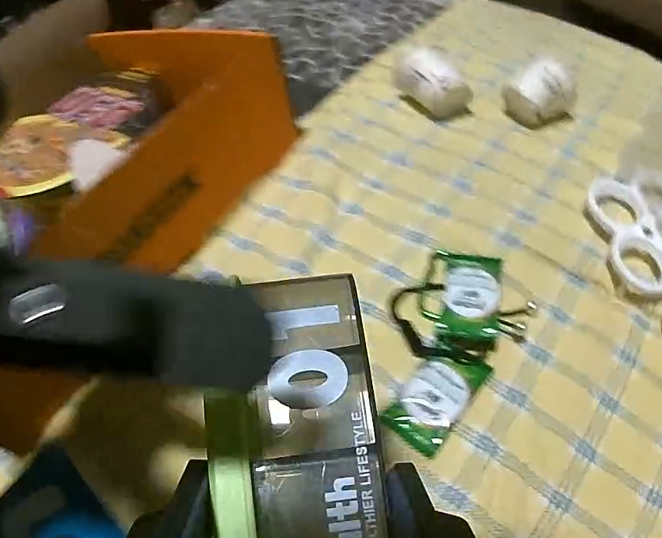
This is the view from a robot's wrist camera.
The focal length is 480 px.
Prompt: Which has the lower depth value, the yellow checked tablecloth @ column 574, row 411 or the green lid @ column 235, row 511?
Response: The green lid is nearer the lens.

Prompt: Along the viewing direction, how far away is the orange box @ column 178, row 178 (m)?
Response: Maybe 0.268 m.

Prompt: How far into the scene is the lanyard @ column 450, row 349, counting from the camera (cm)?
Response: The camera is 23.8 cm from the lanyard @ column 450, row 349.

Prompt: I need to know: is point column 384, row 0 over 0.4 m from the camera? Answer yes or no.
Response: yes

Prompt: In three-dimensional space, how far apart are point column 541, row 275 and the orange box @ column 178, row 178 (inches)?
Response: About 8.5 in, straight-line.

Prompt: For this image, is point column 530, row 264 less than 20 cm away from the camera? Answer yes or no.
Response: no

